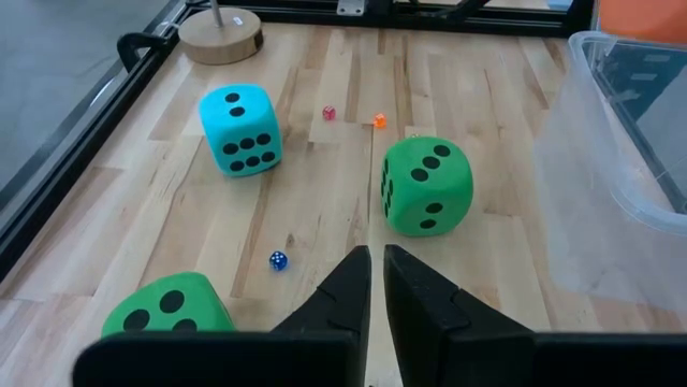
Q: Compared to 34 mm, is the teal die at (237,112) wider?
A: yep
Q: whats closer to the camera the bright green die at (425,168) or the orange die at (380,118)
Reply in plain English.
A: The bright green die.
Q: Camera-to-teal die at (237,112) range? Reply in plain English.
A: Roughly 385 mm from the viewpoint.
